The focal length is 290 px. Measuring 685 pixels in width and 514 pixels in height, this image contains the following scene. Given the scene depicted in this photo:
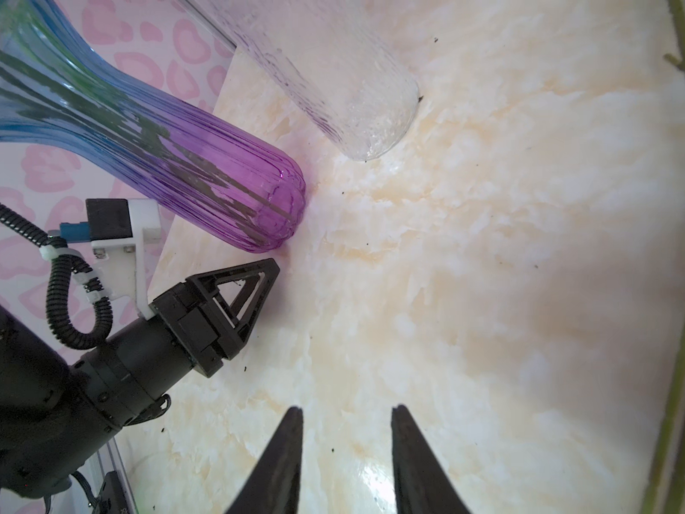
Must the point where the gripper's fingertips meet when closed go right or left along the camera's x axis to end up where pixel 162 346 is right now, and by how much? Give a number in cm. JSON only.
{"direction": "left", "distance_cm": 13.1}

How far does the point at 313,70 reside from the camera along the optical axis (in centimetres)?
18.7

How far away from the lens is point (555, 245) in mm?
156

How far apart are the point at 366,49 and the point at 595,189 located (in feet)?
0.521

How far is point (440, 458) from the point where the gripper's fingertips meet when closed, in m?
0.107

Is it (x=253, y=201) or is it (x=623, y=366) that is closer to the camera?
(x=623, y=366)

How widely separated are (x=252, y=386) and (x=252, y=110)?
1.221 feet

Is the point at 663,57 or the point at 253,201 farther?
the point at 253,201

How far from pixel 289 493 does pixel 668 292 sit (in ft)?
0.560

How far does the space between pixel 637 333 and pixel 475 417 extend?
8.4cm

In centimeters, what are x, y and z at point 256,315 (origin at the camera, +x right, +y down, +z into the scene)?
(-7.4, 4.6, 24.6)

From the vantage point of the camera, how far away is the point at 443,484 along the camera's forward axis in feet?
0.208

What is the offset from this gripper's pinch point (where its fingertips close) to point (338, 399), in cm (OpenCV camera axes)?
(-0.2, 5.0, 12.2)

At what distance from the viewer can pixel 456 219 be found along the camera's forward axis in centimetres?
19.5

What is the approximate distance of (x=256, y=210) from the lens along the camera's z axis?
273 mm

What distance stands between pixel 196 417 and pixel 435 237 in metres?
0.321

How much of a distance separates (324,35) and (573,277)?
0.190 metres

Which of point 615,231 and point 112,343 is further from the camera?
point 112,343

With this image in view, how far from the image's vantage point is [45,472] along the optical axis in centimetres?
17.0

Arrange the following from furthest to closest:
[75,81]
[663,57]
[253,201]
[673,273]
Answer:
[253,201]
[75,81]
[663,57]
[673,273]

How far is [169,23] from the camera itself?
1.804 ft

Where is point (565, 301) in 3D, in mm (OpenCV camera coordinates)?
(115, 21, 147)

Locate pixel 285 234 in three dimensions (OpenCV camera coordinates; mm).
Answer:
(-59, -21, 298)

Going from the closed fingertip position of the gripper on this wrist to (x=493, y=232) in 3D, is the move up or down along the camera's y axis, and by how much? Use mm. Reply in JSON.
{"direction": "up", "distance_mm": 65}

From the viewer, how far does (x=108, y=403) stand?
19.0 centimetres

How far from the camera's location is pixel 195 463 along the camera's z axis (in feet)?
1.004

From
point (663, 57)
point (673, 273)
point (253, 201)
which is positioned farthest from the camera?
point (253, 201)
